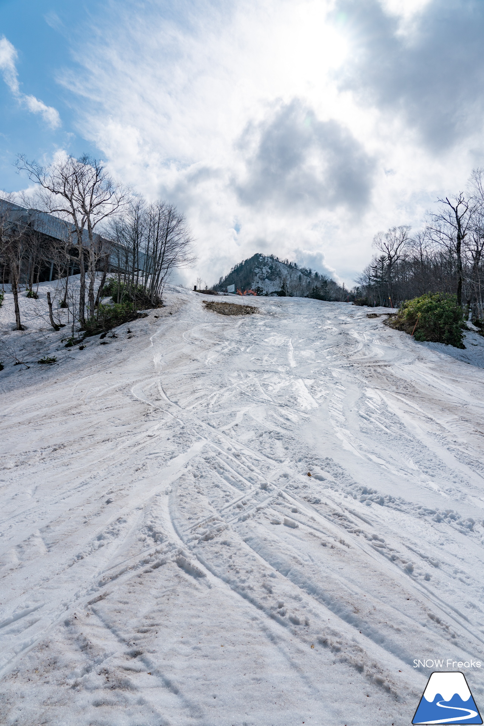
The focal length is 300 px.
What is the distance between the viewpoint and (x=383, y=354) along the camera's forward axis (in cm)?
1116

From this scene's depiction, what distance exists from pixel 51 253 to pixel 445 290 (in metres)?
35.3

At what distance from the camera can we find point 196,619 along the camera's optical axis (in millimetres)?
2252

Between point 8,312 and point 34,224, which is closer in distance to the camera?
point 8,312

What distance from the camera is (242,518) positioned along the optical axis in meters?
3.33

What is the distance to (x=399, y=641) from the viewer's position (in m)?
2.11

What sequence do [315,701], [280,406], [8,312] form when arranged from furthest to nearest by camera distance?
[8,312] > [280,406] > [315,701]

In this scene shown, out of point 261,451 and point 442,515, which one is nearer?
point 442,515

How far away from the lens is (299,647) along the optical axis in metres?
2.07

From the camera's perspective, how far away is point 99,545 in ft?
9.66

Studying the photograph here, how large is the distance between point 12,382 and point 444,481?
11510 millimetres

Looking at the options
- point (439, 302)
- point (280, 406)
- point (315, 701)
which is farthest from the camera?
point (439, 302)

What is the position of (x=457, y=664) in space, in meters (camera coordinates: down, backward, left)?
(1.95, -1.97, -1.39)

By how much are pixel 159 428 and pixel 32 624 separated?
11.6 feet

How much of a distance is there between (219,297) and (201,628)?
90.1ft

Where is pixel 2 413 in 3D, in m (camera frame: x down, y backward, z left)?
(1.15, -6.88, 5.42)

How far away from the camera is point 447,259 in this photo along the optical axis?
26.3 metres

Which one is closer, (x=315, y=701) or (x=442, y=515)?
(x=315, y=701)

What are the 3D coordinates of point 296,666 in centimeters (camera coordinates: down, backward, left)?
(195, -195, -35)

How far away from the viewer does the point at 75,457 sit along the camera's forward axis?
4.73 metres

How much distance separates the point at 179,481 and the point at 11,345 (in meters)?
14.1

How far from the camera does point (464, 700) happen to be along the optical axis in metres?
1.79

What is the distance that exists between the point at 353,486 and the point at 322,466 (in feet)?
1.86
